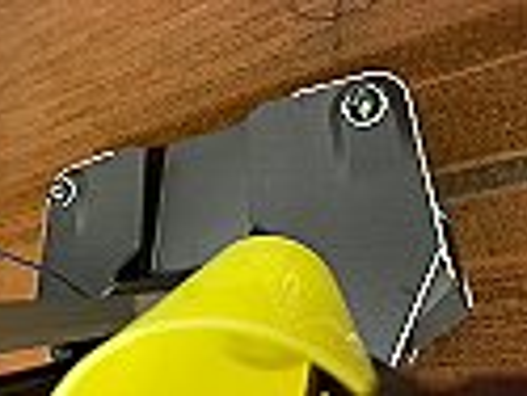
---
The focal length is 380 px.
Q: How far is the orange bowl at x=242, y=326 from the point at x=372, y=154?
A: 40.8 cm
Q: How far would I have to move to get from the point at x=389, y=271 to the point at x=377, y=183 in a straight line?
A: 10.7 cm
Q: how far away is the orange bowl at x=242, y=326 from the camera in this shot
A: 9.5 cm
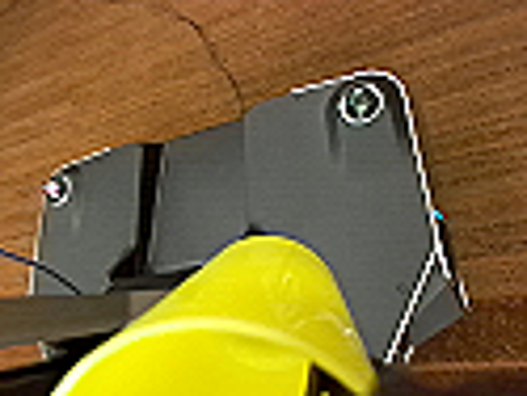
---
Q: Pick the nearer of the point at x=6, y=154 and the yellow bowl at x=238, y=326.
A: the yellow bowl at x=238, y=326
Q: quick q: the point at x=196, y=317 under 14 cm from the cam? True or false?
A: true
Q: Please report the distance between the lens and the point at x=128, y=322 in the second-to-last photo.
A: 34.1 cm
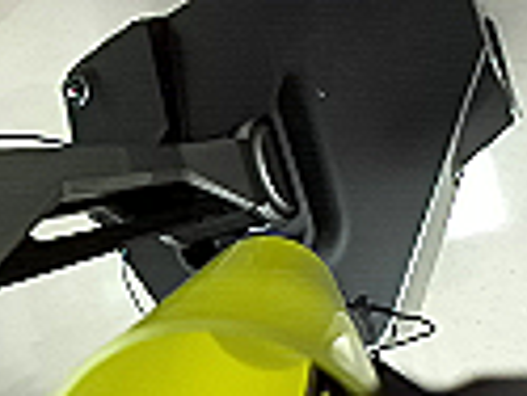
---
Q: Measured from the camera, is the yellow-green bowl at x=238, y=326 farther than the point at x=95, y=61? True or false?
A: false
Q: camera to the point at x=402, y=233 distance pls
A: 40.7 cm
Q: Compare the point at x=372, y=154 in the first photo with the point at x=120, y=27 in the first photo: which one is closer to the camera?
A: the point at x=372, y=154 in the first photo
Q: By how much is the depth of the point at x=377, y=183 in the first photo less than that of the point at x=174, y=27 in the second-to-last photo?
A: 45.6 cm
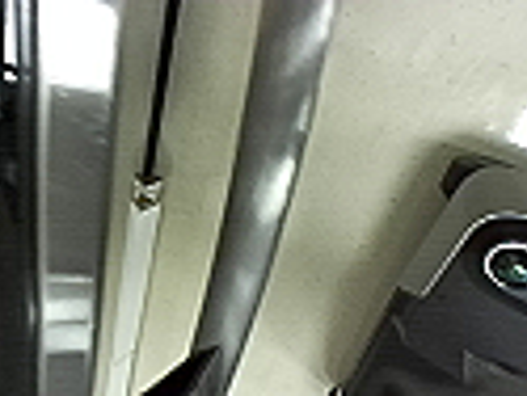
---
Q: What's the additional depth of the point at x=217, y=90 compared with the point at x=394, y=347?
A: 26.5 cm
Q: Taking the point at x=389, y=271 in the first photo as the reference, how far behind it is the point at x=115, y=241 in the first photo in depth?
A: 20.6 cm
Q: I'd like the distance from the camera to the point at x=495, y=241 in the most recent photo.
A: 39.5 cm
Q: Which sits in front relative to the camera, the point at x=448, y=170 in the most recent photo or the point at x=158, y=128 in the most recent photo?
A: the point at x=448, y=170 in the most recent photo
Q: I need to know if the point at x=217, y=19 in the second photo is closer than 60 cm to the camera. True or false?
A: false
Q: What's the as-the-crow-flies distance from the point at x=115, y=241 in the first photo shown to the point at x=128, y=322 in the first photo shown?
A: 30.7 cm
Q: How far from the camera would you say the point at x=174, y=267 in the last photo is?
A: 102.6 cm
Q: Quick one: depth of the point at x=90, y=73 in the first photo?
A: 103.9 cm
